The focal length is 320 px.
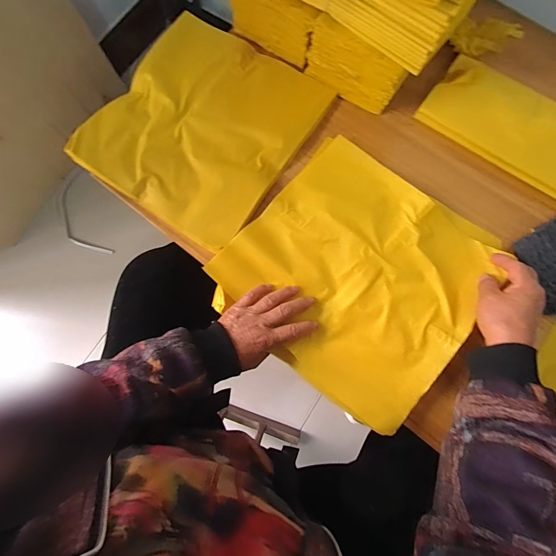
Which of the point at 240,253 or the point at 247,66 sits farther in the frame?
the point at 247,66

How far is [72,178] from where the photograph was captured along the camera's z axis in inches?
37.55

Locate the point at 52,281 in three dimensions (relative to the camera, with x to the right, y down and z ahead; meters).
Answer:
(-0.771, 0.012, 1.088)

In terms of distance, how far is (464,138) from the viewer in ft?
1.562

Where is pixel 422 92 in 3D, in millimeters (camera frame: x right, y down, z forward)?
(228, -293, 504)

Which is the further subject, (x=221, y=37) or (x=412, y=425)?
(x=221, y=37)

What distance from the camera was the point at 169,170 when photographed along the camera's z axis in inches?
18.64

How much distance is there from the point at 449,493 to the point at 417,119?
1.625ft

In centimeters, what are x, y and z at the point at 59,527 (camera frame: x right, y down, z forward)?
(-13.7, 15.7, 20.0)

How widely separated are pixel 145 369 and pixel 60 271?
37.90 inches

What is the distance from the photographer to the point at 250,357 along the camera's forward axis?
395 millimetres

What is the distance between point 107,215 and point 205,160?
68.6 centimetres

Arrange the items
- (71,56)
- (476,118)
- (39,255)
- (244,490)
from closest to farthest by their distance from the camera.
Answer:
(244,490), (476,118), (71,56), (39,255)

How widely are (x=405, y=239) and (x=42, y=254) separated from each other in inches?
42.24

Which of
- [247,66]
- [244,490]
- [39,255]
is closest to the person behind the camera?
[244,490]

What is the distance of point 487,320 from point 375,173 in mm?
241

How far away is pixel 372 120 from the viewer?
506 mm

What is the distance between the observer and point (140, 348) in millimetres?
363

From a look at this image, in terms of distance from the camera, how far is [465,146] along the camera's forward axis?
0.481 metres

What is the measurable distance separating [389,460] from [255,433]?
0.389 meters

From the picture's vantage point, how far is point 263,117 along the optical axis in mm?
486

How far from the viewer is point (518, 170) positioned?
470 millimetres
